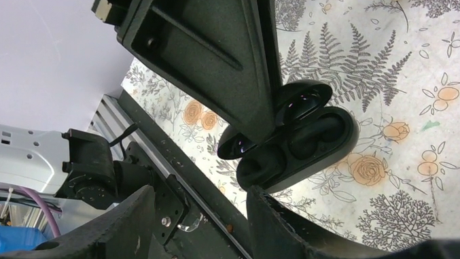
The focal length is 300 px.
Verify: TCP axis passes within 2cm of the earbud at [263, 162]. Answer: No
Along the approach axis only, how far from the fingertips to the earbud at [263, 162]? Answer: 1.3cm
